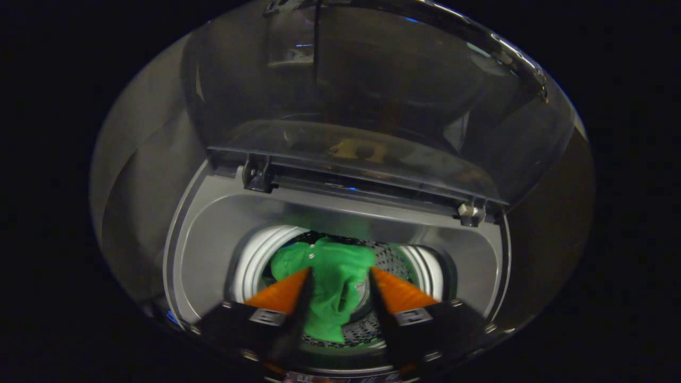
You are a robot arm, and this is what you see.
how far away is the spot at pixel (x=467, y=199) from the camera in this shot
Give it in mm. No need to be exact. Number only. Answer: 127
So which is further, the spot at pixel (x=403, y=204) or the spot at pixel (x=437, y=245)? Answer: spot at pixel (x=437, y=245)
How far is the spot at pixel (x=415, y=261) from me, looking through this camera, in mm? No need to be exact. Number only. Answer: 178
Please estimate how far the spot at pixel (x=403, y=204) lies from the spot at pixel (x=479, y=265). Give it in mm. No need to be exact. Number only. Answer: 112
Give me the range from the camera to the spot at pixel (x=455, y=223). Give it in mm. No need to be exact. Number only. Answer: 128
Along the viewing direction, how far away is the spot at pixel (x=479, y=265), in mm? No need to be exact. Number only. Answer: 122
